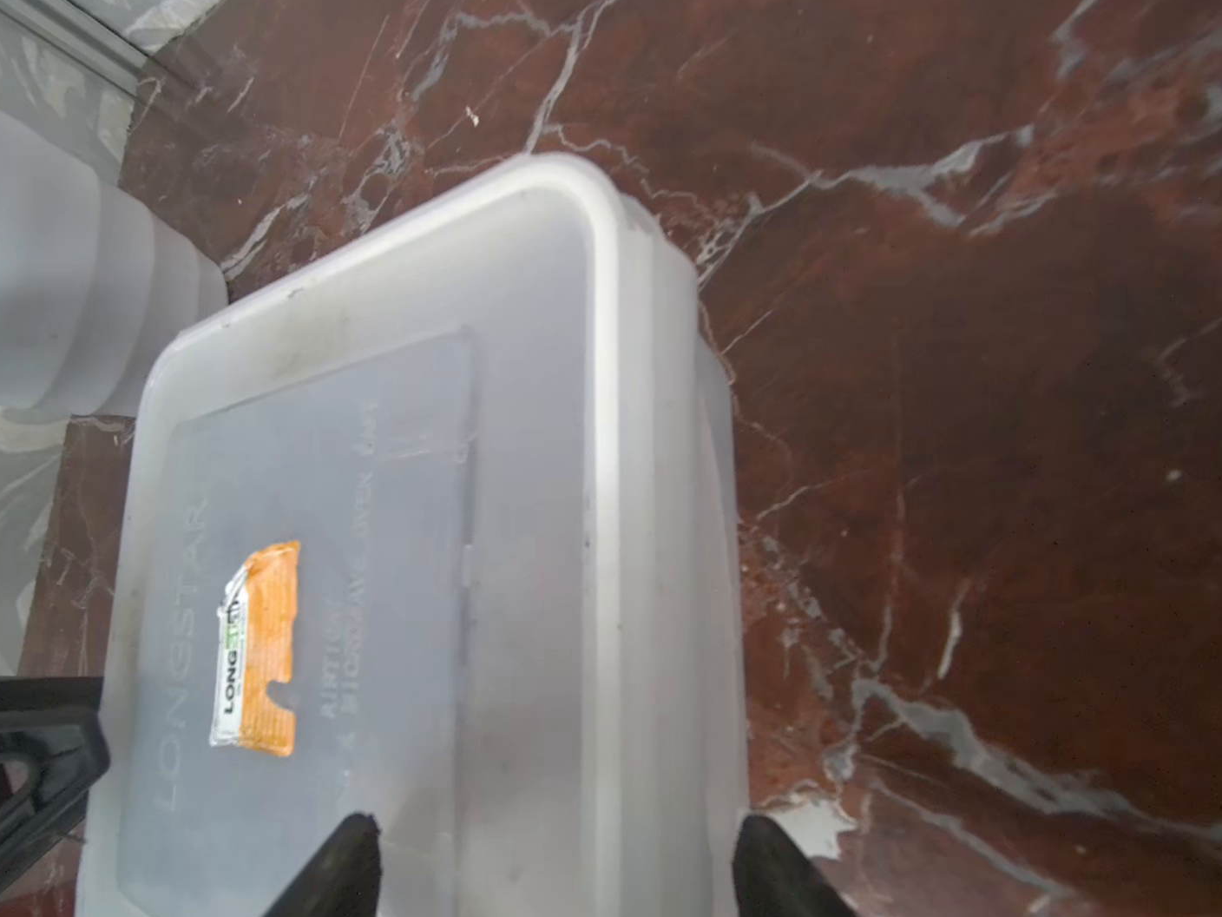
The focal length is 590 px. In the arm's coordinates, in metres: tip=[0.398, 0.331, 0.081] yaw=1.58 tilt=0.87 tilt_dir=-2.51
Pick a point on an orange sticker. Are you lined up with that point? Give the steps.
Orange sticker: at (262, 595)
Going straight down, the gripper lands at: (707, 767)
Gap right in the picture ≈ -0.075 m
Gap up in the picture ≈ 0.039 m
Picture right, in the arm's axes = (cos(yaw), sin(yaw)) = (cos(1.58), sin(1.58)) = (-0.009, 1.000)
Picture up, in the arm's axes = (-sin(yaw), cos(yaw)) = (-1.000, -0.009)
Move = gap right × picture right + gap up × picture up = -0.075 × (-0.009, 1.000) + 0.039 × (-1.000, -0.009) = (-0.038, -0.075) m
New position = tip + move = (0.398, 0.331) + (-0.038, -0.075) = (0.360, 0.256) m
Distance to move = √((-0.038)² + (-0.075)²) = 0.084 m
Lined up (within 0.02 m)? 0.084 ≥ 0.02, so no
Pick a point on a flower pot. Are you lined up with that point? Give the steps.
Flower pot: at (60, 291)
Going straight down, the gripper lands at: (707, 767)
Gap right in the picture ≈ -0.250 m
Gap up in the picture ≈ 0.166 m
Picture right, in the arm's axes = (cos(yaw), sin(yaw)) = (cos(1.58), sin(1.58)) = (-0.009, 1.000)
Picture up, in the arm's axes = (-sin(yaw), cos(yaw)) = (-1.000, -0.009)
Move = gap right × picture right + gap up × picture up = -0.250 × (-0.009, 1.000) + 0.166 × (-1.000, -0.009) = (-0.164, -0.251) m
New position = tip + move = (0.398, 0.331) + (-0.164, -0.251) = (0.234, 0.080) m
Distance to move = √((-0.164)² + (-0.251)²) = 0.300 m
Lined up (within 0.02 m)? 0.300 ≥ 0.02, so no
